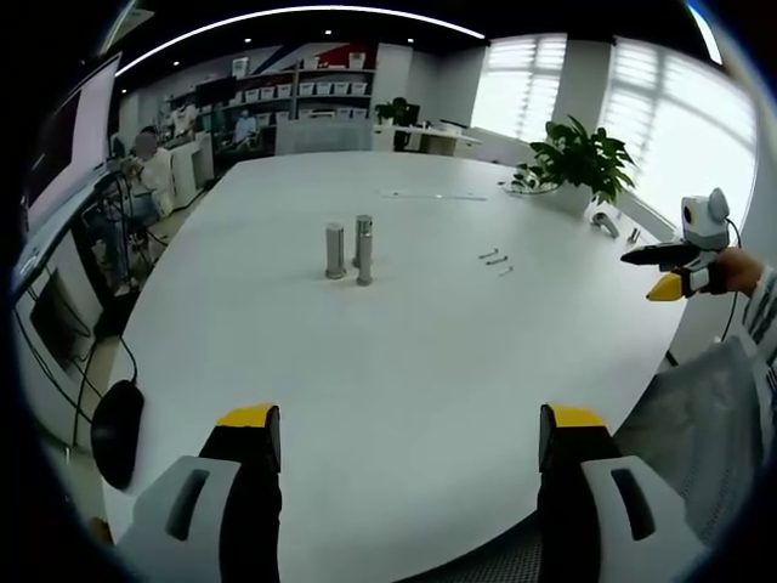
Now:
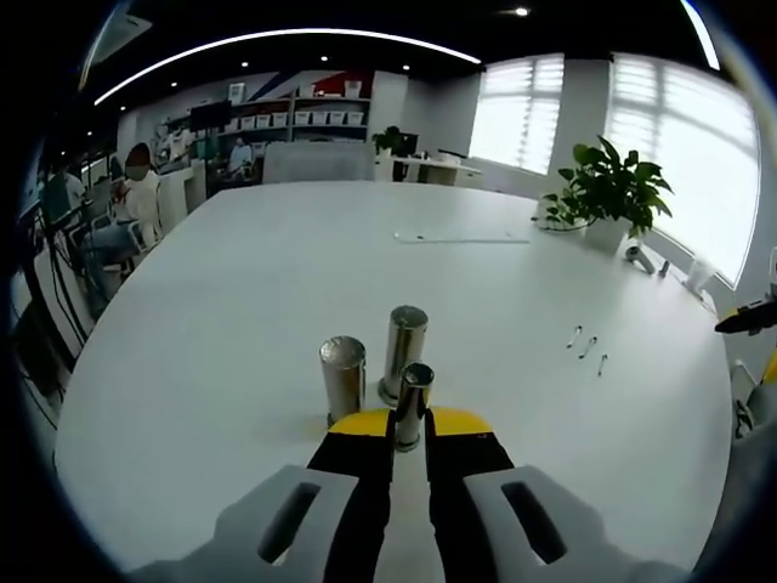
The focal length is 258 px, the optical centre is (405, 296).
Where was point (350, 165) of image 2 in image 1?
[351, 137]
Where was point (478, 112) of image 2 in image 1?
[481, 85]
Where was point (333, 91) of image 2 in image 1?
[337, 63]
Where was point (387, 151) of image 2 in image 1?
[389, 120]
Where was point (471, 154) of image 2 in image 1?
[473, 125]
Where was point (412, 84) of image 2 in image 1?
[416, 56]
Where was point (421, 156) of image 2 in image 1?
[423, 125]
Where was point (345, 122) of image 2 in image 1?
[349, 92]
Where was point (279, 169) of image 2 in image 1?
[287, 142]
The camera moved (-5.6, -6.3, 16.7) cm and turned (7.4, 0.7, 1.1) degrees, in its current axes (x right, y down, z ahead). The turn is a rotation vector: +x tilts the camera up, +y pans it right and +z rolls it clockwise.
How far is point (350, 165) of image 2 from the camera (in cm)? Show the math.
Same point in image 1: (351, 137)
Lens distortion: too large to triangulate
Depth ≈ 86.6 cm
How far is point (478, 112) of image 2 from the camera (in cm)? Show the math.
Same point in image 1: (481, 85)
Lens distortion: too large to triangulate
Depth ≈ 320.9 cm
